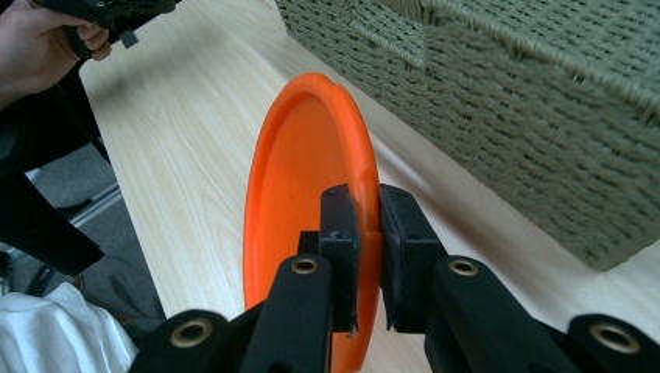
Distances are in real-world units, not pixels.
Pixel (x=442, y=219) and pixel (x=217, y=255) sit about eighteen centimetres from each other.
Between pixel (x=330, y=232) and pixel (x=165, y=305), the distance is twenty-four centimetres.
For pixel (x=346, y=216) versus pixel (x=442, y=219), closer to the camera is pixel (x=346, y=216).
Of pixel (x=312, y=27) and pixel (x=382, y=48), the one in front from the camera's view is pixel (x=382, y=48).
